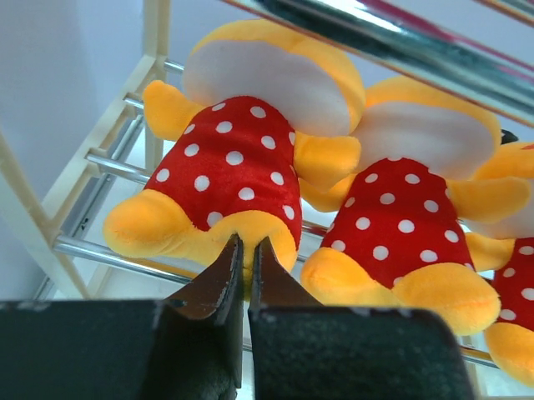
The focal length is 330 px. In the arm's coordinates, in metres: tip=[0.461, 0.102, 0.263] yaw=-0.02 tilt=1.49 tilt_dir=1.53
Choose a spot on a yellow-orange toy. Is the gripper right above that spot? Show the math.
Yellow-orange toy: at (505, 249)
Spot straight below the gripper: (254, 241)
Gap right in the picture ~ 0.184 m
Gap up in the picture ~ 0.034 m (measured parallel to the ground, though from here the point appears below the landing spot)
Picture right, in the arm's axes = (cos(yaw), sin(yaw)) = (cos(-0.02), sin(-0.02)) = (1.000, -0.020)
Picture up, in the arm's axes = (-sin(yaw), cos(yaw)) = (0.020, 1.000)
Move = gap right * picture right + gap up * picture up = 0.184 * (1.000, -0.020) + 0.034 * (0.020, 1.000) = (0.185, 0.030) m
Target = tip + move = (0.461, 0.102) + (0.185, 0.030) = (0.646, 0.132) m
Distance to move = sqrt(0.185**2 + 0.030**2) = 0.187 m
Lined up (within 0.02 m)? 0.187 >= 0.02, so no
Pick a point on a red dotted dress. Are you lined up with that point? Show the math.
Red dotted dress: at (395, 224)
Spot straight below the gripper: (254, 241)
Gap right in the picture ~ 0.079 m
Gap up in the picture ~ 0.023 m
Picture right, in the arm's axes = (cos(yaw), sin(yaw)) = (cos(-0.02), sin(-0.02)) = (1.000, -0.020)
Picture up, in the arm's axes = (-sin(yaw), cos(yaw)) = (0.020, 1.000)
Move = gap right * picture right + gap up * picture up = 0.079 * (1.000, -0.020) + 0.023 * (0.020, 1.000) = (0.079, 0.021) m
Target = tip + move = (0.461, 0.102) + (0.079, 0.021) = (0.540, 0.123) m
Distance to move = sqrt(0.079**2 + 0.021**2) = 0.082 m
Lined up (within 0.02 m)? 0.082 >= 0.02, so no
